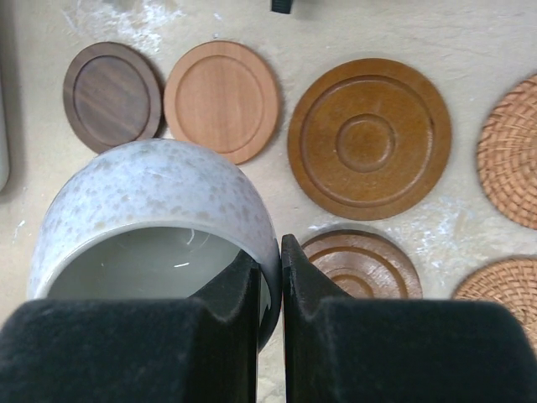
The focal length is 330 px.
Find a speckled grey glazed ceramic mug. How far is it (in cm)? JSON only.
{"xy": [157, 214], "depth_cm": 9.6}
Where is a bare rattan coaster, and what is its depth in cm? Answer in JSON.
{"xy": [508, 144], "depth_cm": 21.3}
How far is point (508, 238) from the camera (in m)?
0.231
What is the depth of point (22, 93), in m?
0.281
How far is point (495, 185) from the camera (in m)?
0.221
